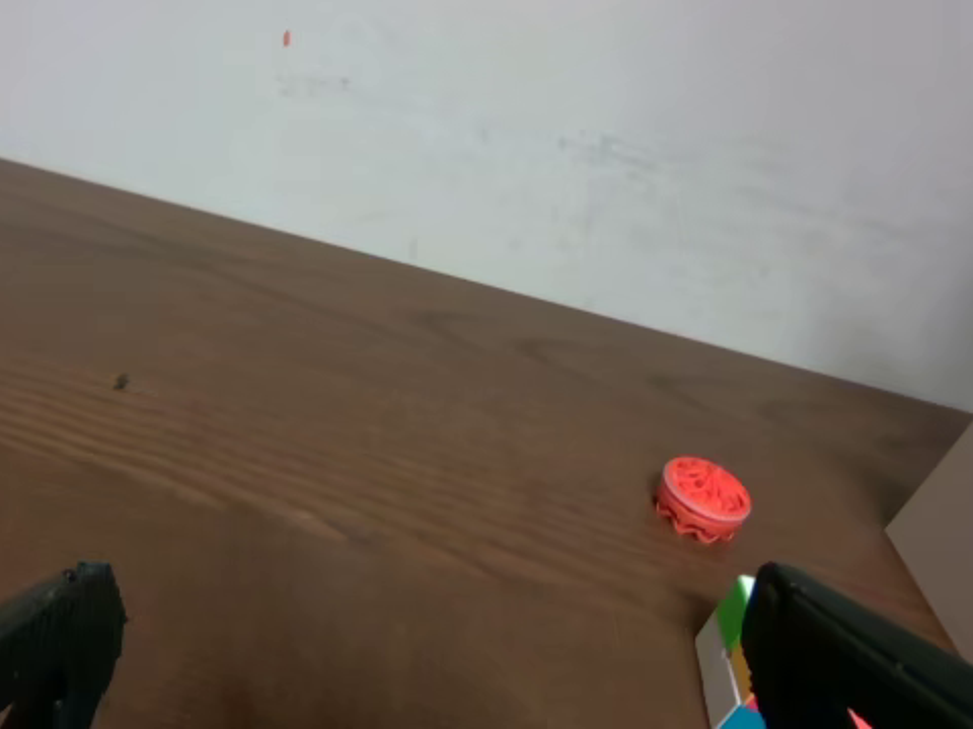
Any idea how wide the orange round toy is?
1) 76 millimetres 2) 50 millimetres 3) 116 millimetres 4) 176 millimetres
2
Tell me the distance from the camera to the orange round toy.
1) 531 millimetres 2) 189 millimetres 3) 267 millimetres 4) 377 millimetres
4
